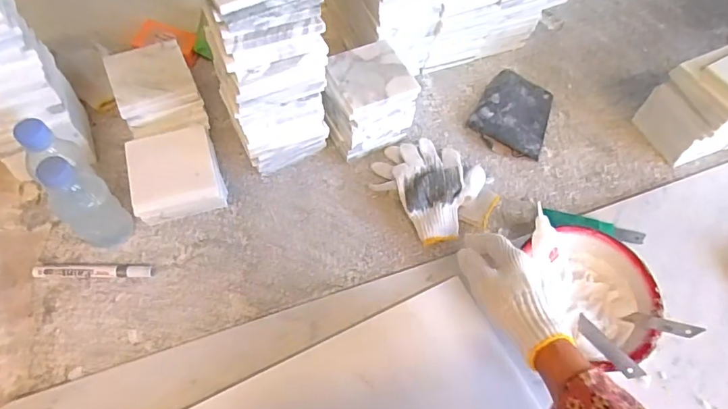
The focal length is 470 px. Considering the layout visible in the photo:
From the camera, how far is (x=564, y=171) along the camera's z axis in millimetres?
724

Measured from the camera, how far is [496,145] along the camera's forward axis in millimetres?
733

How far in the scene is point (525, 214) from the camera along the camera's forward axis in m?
0.677

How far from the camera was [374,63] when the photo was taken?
649mm

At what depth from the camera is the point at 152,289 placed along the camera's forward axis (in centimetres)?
59.2

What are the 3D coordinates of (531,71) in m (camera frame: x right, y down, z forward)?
(0.294, -0.234, 0.830)

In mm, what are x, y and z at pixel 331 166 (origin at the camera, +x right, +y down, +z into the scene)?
(-48, -57, 700)

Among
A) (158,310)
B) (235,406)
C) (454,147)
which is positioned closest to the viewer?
(235,406)

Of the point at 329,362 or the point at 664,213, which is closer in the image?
the point at 329,362

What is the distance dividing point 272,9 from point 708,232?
0.653 m

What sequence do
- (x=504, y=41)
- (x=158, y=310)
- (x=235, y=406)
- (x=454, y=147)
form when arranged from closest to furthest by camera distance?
1. (x=235, y=406)
2. (x=158, y=310)
3. (x=454, y=147)
4. (x=504, y=41)

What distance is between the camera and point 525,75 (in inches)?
32.50

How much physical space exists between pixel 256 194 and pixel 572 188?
18.38 inches

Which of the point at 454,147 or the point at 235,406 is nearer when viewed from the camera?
the point at 235,406

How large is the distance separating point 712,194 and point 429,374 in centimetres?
50.9

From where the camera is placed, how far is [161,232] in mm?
631

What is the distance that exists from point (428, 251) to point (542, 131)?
0.295 meters

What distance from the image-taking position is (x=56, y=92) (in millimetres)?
575

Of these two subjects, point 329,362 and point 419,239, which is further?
point 419,239

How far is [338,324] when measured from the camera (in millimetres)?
575

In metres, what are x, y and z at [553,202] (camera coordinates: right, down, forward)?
(0.279, -0.002, 0.695)

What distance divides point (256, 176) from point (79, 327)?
11.40 inches

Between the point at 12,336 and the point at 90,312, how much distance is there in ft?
0.301
